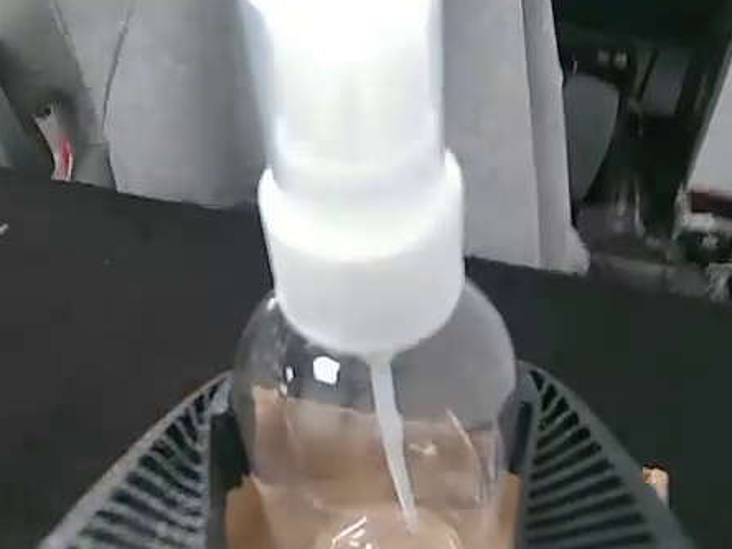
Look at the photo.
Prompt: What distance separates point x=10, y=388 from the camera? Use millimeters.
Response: Around 348 mm.

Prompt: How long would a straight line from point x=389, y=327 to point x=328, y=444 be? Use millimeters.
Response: Around 24 mm.

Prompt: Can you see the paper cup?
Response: Nope.

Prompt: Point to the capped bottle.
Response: x=361, y=373

